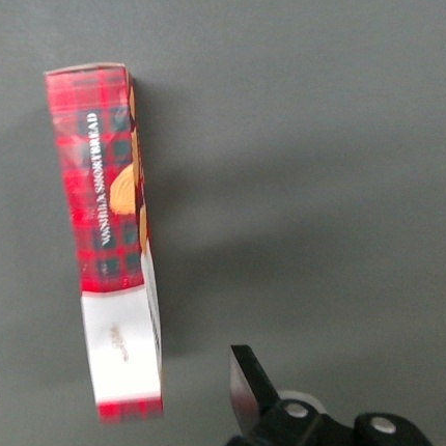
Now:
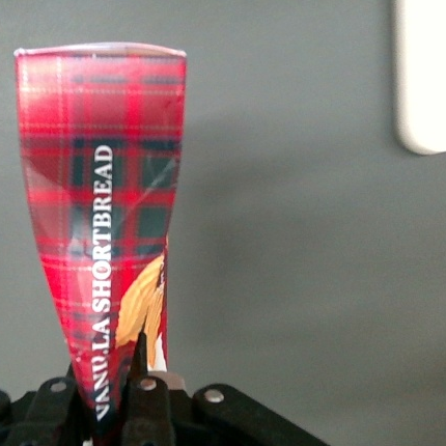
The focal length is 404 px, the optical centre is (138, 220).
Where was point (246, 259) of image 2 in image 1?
[324, 231]
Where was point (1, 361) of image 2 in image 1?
[24, 356]
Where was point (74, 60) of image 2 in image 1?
moved
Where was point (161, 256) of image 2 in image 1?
moved
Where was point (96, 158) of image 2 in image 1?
moved
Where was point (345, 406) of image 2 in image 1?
out of view
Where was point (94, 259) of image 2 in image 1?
moved
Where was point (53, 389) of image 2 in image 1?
on the gripper
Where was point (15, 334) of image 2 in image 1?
[39, 324]
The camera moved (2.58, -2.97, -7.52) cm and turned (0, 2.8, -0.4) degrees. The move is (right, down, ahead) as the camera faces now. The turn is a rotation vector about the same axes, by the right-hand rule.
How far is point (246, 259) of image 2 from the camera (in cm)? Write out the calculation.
In image 1: (324, 231)
Lens distortion: small
With the camera's turn undone = (324, 231) rotated by (0, -2.8, 0.4) degrees = (301, 232)
Disparity in x = 301 - 246 = 55 px
Pixels from centre = 301 - 138 = 163 px
Depth = (focal length · move right - pixels from centre · move ahead) / disparity = (404 · 2.58 - 163 · (-7.52)) / 55 = (1042.32 - (-1225.76)) / 55 = 2268.08 / 55 = 41.2 cm
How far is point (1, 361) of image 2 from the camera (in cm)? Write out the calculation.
In image 1: (24, 356)
Lens distortion: small
With the camera's turn undone = (24, 356) rotated by (0, -2.8, 0.4) degrees = (1, 357)
Disparity in y = 357 - 361 = -4 px, too small to triangulate
Estimated depth ≈ 42.5 cm
